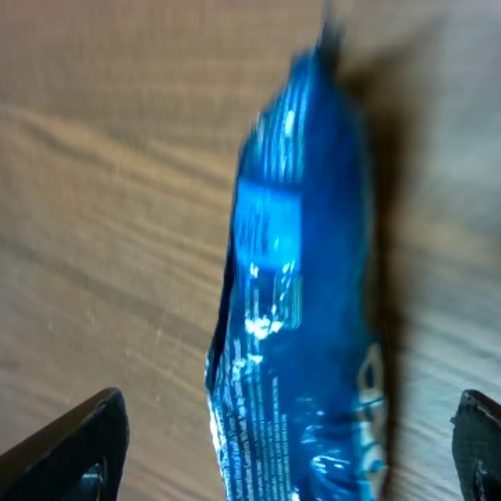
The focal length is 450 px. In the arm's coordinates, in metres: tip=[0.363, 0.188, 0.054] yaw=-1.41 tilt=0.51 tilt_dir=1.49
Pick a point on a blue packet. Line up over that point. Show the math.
Blue packet: at (294, 361)
Spot straight below the gripper: (346, 344)
Offset right in the image ≈ -0.012 m
Offset up in the image ≈ -0.003 m
Image right, in the arm's axes = (cos(yaw), sin(yaw)) = (cos(-1.41), sin(-1.41)) = (0.160, -0.987)
Image up, in the arm's axes = (-sin(yaw), cos(yaw)) = (0.987, 0.160)
Move = offset right × image right + offset up × image up = -0.012 × (0.160, -0.987) + (-0.003) × (0.987, 0.160) = (-0.005, 0.011) m
New position = tip + move = (0.363, 0.188) + (-0.005, 0.011) = (0.358, 0.199) m
Length of the move = √((-0.005)² + 0.011²) = 0.012 m
Lined up to begin with (within 0.02 m)? 0.012 < 0.02, so yes
